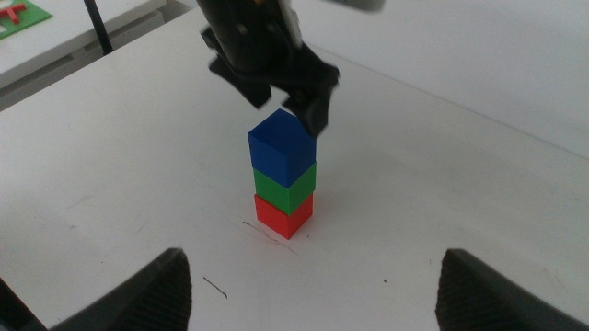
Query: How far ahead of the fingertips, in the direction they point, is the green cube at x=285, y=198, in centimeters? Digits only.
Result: 29.0
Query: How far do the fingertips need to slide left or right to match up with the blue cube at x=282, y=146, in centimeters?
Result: left by 1.9
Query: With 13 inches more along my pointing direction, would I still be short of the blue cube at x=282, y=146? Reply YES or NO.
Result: NO
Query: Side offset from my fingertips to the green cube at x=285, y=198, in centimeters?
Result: left by 1.7
